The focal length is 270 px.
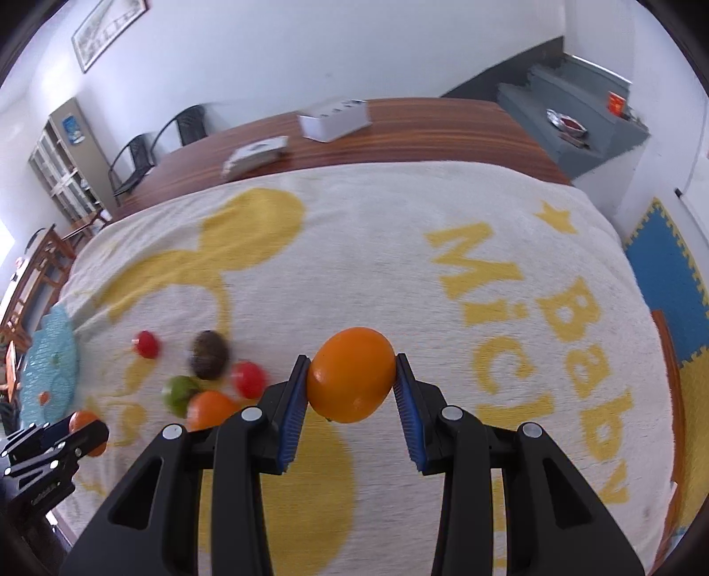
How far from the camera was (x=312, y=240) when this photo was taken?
263 mm

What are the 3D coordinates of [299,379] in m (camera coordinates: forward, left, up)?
(0.098, 0.020, -0.033)

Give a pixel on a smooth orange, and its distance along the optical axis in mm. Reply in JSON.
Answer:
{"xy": [352, 375], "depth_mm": 98}

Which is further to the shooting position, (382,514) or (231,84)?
(231,84)

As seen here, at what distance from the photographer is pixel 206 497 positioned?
0.134 m

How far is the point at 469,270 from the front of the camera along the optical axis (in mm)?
214

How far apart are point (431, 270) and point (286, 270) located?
0.423ft

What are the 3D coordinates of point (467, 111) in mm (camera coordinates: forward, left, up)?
(441, -241, 377)

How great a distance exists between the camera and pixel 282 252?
0.261m

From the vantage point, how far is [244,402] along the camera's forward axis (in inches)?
7.05

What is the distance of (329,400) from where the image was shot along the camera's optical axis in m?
0.098

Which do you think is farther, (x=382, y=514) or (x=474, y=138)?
(x=474, y=138)

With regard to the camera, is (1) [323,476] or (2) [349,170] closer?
(1) [323,476]

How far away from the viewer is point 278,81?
1.420 m

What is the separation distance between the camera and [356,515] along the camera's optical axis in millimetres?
124

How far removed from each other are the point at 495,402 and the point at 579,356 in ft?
0.275

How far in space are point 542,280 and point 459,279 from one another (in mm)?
79

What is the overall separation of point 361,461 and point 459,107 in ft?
2.070
